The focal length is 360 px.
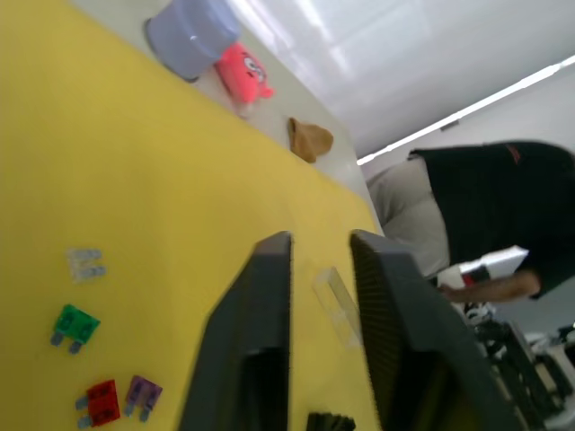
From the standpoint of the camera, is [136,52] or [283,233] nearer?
[283,233]

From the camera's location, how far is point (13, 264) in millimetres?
163

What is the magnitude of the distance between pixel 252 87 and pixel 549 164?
929mm

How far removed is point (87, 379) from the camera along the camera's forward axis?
0.555 feet

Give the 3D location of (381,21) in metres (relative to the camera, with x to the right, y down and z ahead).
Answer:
(0.266, -0.533, 0.976)

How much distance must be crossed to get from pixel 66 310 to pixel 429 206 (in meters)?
0.99

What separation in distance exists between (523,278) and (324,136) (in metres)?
0.78

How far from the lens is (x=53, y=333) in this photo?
16.5cm

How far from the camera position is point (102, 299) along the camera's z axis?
7.53 inches

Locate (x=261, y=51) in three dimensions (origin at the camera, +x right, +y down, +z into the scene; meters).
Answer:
(-0.043, -0.295, 0.642)

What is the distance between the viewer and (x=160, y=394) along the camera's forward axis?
191 millimetres

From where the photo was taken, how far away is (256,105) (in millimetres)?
507

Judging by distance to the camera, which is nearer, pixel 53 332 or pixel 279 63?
pixel 53 332

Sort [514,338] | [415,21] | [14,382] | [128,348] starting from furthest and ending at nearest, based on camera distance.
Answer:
[415,21]
[514,338]
[128,348]
[14,382]

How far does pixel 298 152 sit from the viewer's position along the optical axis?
56.2 cm

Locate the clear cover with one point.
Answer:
(337, 304)

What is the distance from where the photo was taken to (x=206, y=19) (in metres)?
0.35

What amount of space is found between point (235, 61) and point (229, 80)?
0.96 inches
